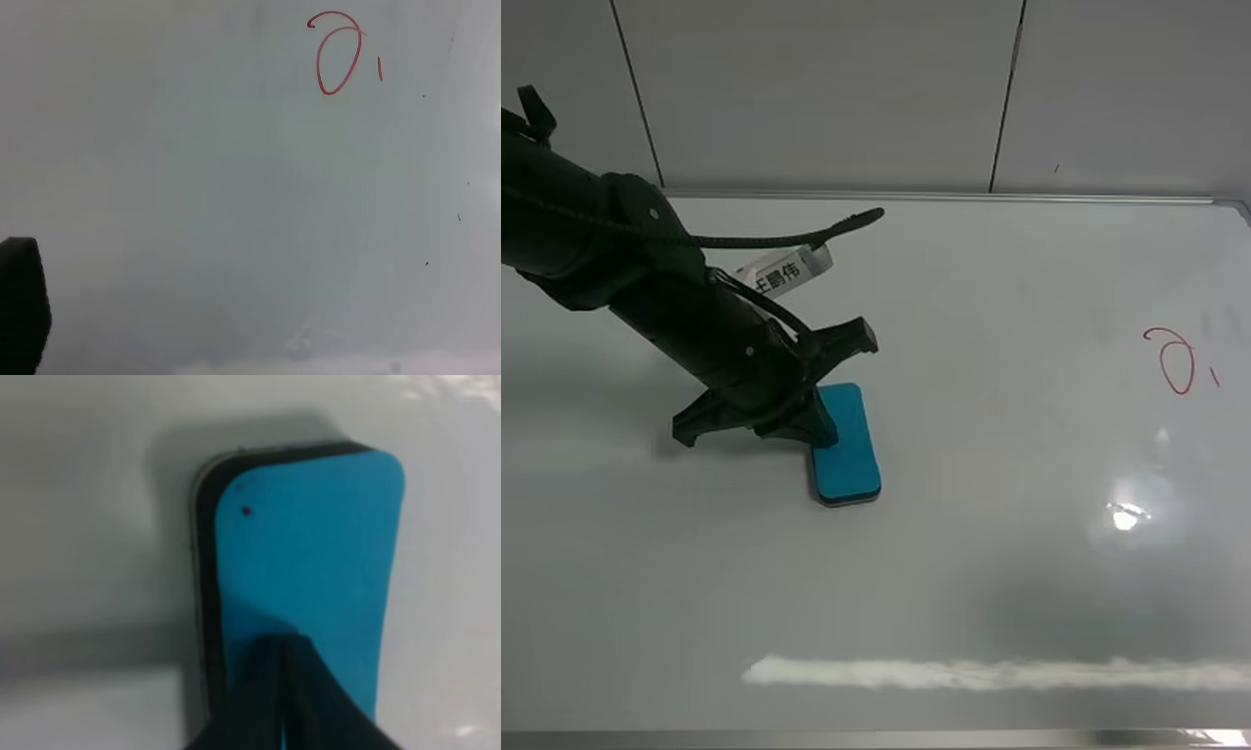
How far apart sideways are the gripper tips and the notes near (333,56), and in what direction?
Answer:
3.8 centimetres right.
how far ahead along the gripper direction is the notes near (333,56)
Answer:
35.0 centimetres.
